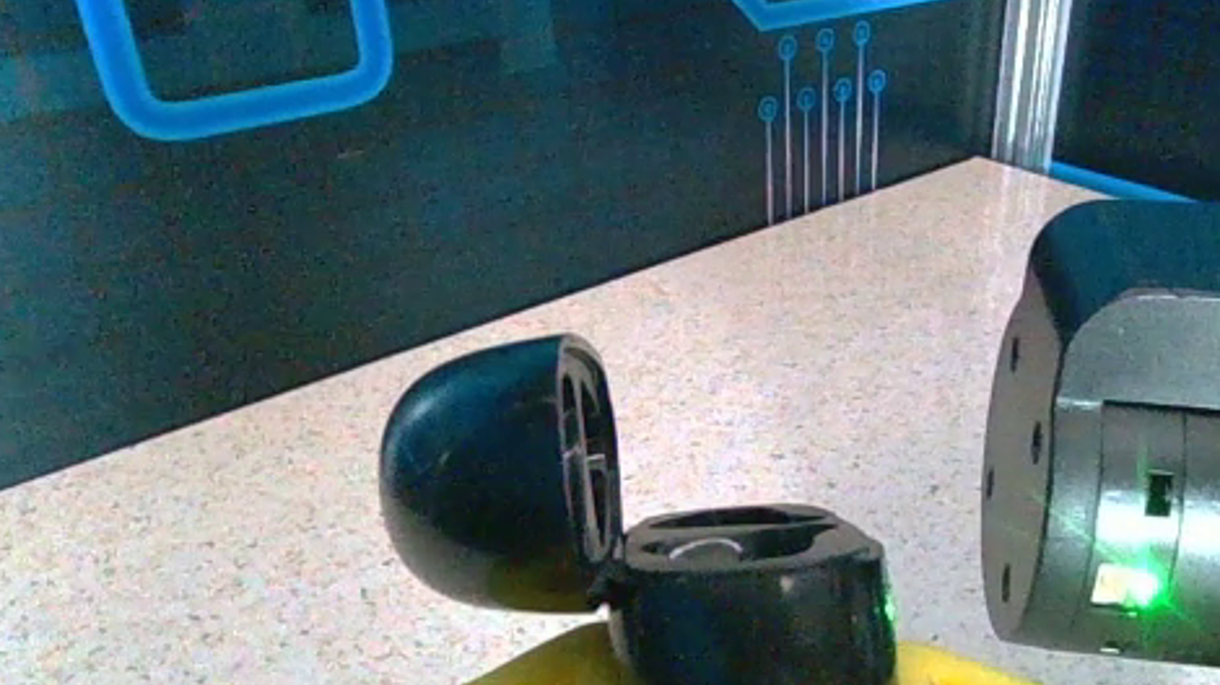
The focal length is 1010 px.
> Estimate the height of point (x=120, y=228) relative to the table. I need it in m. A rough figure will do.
About 0.11 meters.
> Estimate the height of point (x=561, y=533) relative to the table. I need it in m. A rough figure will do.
About 0.24 meters.
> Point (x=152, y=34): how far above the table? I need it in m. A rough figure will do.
About 0.19 meters.
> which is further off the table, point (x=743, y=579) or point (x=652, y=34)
Point (x=743, y=579).
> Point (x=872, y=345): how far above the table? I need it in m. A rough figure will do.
About 0.00 meters.
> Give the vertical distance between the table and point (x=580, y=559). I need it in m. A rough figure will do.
About 0.24 meters.
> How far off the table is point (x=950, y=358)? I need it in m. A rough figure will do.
About 0.00 meters.
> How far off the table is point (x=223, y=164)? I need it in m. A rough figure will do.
About 0.12 meters.
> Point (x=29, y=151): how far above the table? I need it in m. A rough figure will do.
About 0.15 meters.
